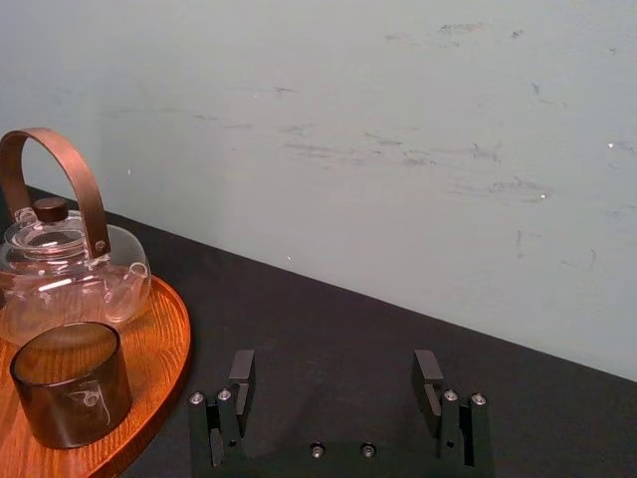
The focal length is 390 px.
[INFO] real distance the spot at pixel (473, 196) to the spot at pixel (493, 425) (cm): 20.3
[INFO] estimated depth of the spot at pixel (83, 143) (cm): 63.1
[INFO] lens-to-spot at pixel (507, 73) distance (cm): 32.9
